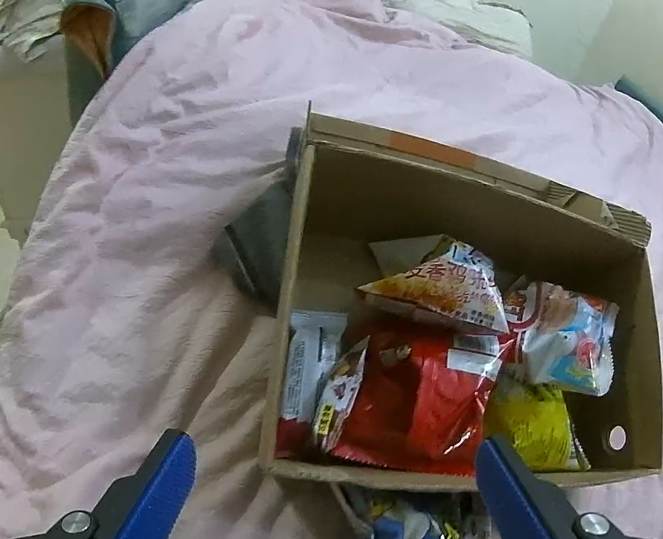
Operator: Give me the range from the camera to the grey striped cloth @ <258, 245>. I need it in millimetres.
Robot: Its depth is about 330 mm.
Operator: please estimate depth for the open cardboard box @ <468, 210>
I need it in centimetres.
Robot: Around 27.2 cm.
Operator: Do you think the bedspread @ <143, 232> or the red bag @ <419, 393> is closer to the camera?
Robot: Going with the red bag.
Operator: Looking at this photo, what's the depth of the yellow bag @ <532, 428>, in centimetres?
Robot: Looks like 24.0 cm.
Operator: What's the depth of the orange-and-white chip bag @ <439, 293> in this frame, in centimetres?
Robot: Estimated at 24.7 cm.
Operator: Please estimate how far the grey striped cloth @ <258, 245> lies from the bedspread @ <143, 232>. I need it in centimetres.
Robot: The distance is about 10.2 cm.
